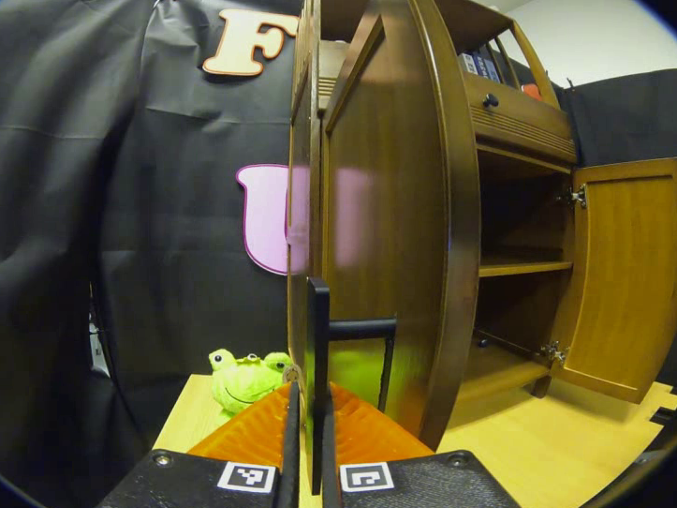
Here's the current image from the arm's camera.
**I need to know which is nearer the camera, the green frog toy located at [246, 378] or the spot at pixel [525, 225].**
The green frog toy located at [246, 378].

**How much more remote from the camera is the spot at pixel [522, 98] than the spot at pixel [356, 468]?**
Roughly 0.323 metres.

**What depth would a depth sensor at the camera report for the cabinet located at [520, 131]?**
Roughly 0.384 metres.

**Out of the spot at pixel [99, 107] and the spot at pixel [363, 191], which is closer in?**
The spot at pixel [363, 191].

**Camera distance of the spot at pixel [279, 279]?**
Roughly 0.766 metres.

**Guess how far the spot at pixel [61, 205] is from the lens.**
Roughly 0.320 metres.

